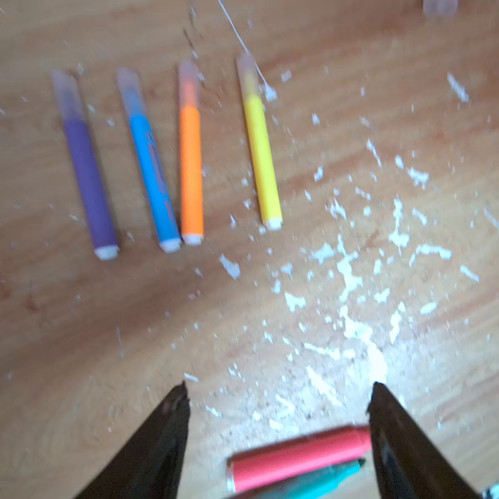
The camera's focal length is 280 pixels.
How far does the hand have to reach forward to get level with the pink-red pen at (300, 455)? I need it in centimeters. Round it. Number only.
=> 5
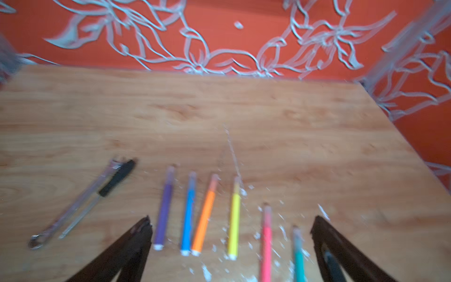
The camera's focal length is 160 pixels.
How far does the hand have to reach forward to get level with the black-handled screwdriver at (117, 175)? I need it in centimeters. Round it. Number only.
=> 18
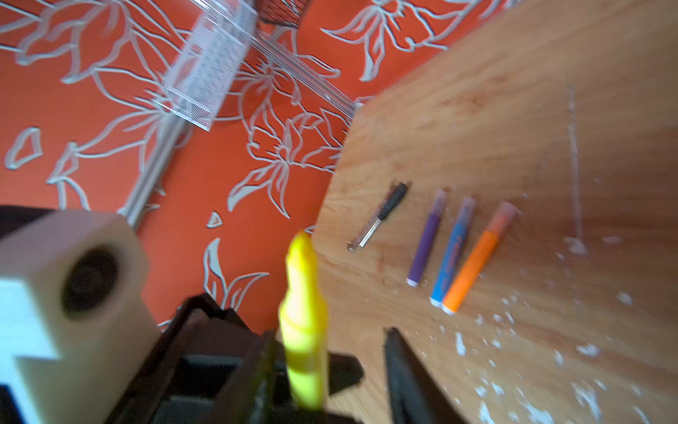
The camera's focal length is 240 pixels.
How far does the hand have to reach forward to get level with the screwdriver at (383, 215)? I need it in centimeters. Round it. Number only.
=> 32
